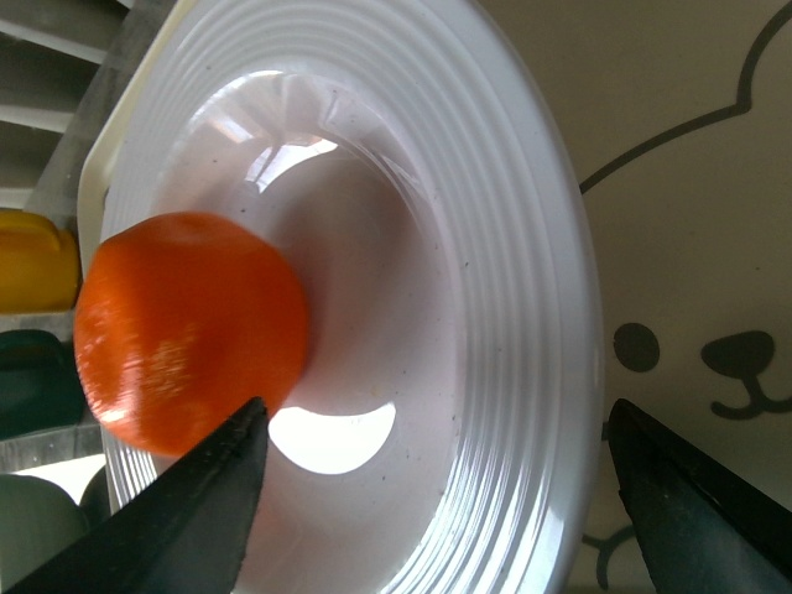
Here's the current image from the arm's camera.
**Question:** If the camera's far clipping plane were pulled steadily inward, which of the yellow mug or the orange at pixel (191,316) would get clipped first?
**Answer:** the yellow mug

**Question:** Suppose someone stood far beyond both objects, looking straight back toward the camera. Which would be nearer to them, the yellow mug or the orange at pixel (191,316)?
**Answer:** the yellow mug

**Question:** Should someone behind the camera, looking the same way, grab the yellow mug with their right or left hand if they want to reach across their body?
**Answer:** right

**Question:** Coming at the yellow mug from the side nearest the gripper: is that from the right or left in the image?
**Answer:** right

